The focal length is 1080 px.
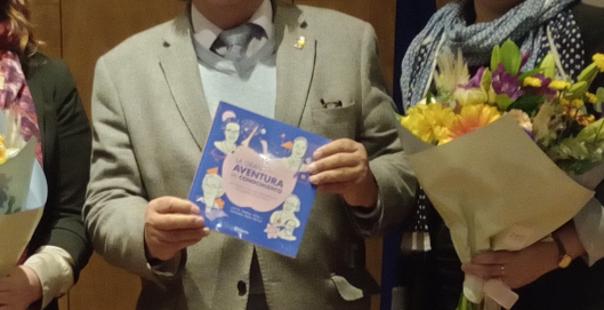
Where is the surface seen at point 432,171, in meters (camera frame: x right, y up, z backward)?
(0.21, -0.03, -1.80)

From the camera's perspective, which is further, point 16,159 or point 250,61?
point 250,61

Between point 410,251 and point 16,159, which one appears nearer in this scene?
point 16,159

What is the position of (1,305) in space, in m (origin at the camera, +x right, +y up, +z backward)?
(-0.50, -0.25, -1.75)

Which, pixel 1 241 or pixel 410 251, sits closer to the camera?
pixel 1 241

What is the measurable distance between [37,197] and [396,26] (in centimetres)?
232

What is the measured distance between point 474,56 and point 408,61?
25 centimetres

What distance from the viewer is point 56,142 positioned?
6.36 ft

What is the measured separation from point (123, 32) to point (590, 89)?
247 centimetres

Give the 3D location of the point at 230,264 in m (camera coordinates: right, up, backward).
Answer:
(-0.13, -0.19, -1.89)

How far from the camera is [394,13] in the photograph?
4.17m

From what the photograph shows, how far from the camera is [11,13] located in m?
2.00

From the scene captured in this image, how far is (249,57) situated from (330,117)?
7.7 inches

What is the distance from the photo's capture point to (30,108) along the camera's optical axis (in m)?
1.89

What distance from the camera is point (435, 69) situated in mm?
1997

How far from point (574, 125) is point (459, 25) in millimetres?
413

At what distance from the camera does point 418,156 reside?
1.80 meters

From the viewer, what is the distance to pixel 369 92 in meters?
2.01

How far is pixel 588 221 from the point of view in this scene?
6.14ft

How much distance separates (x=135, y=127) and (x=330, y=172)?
40cm

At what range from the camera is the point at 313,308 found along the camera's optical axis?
1898 millimetres
